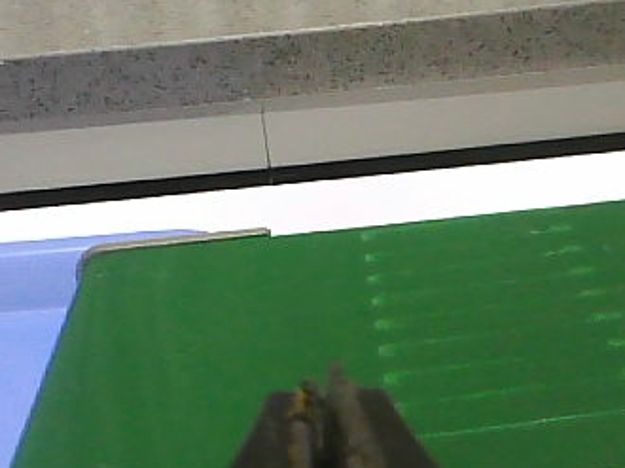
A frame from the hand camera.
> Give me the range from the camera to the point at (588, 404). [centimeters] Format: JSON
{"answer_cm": 27.1}
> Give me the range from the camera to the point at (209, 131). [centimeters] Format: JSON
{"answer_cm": 56.3}
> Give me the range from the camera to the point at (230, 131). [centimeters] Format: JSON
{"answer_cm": 56.3}
